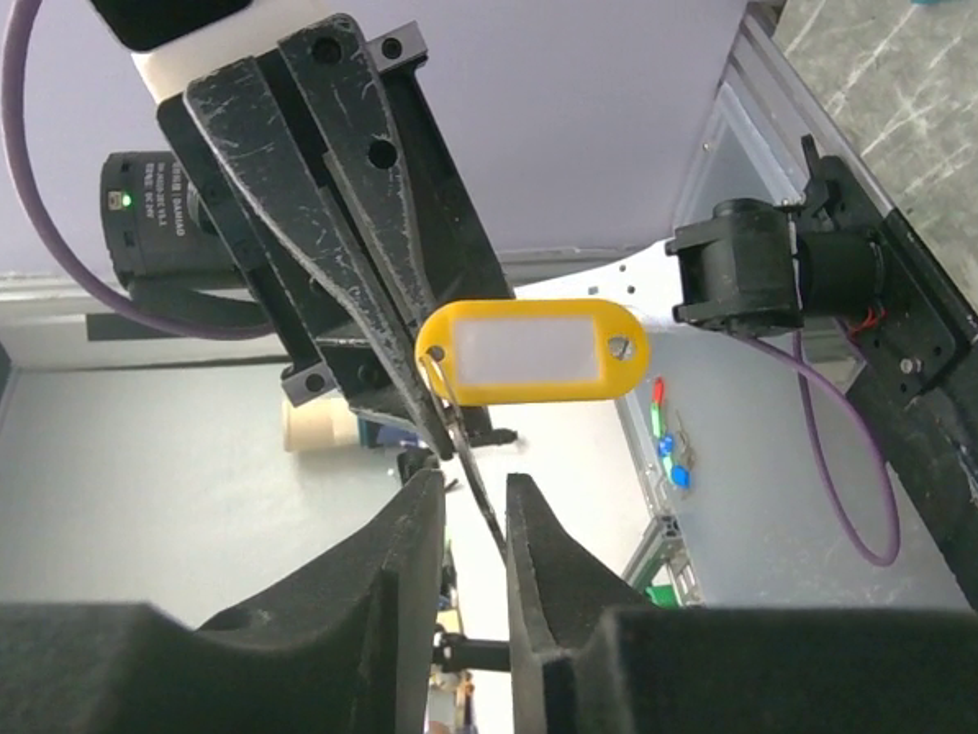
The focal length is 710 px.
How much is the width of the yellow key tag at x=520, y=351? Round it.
Looks like 2 centimeters.
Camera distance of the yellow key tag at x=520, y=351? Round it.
15 centimeters.
